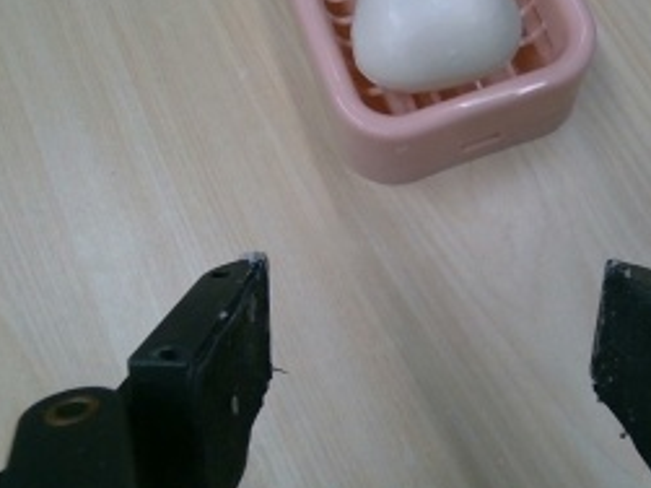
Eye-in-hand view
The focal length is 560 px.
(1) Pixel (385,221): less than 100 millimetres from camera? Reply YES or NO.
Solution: NO
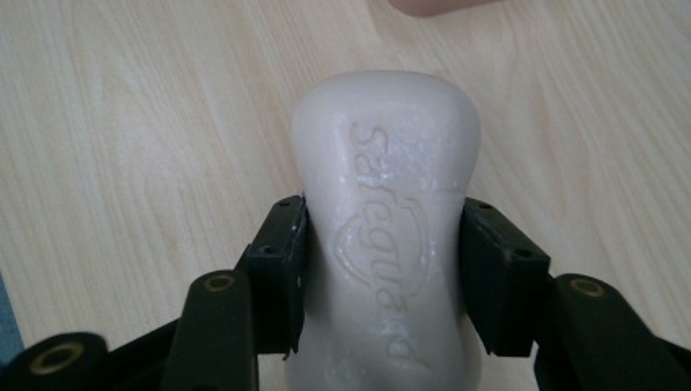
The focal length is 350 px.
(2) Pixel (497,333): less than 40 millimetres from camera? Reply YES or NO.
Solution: NO
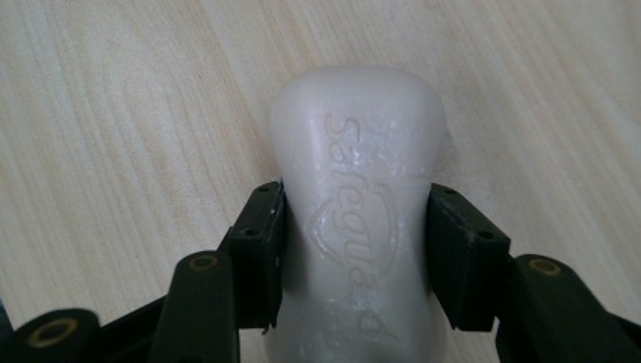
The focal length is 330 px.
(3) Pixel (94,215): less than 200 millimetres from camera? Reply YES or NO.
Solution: YES
